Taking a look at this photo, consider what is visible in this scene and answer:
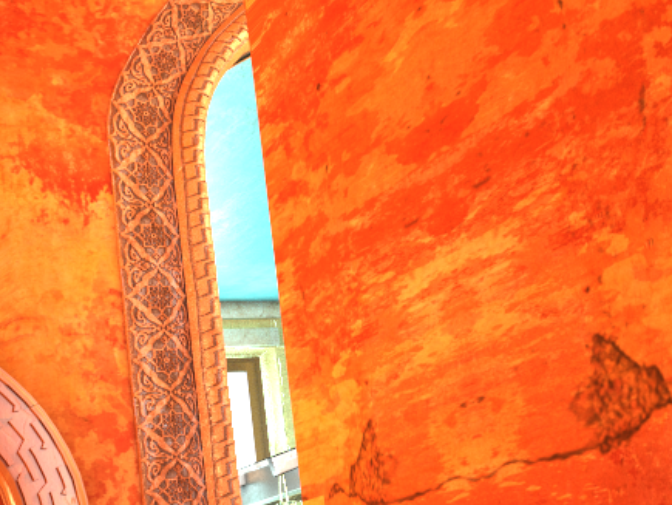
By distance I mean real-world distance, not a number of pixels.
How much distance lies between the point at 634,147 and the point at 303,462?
37.5 inches

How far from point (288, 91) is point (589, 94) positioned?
81cm

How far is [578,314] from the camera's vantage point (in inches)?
62.1

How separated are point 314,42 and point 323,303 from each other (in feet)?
1.37

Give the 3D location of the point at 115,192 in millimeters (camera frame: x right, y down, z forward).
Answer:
(-681, -183, 4536)

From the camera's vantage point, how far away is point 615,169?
1.52 m

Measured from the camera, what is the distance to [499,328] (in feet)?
5.67

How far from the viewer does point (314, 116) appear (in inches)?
86.9

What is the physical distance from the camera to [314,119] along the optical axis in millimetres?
2207

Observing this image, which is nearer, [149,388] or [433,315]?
[433,315]

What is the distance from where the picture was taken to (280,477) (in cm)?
971

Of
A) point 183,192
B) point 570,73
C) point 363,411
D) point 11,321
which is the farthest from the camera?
point 183,192

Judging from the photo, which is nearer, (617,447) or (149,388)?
(617,447)

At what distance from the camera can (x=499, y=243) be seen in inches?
68.2

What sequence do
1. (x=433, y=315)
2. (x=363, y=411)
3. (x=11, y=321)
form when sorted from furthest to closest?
(x=11, y=321) → (x=363, y=411) → (x=433, y=315)

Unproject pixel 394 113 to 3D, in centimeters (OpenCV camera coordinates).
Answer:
(8, -20, 198)

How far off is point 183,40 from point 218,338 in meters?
1.05

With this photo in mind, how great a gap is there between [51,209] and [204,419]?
2.62 ft

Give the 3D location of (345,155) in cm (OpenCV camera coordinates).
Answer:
(1, -15, 211)

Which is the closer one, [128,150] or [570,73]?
[570,73]

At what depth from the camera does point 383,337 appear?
6.55ft

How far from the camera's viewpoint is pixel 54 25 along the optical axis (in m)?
4.62

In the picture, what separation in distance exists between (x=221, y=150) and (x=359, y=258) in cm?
702
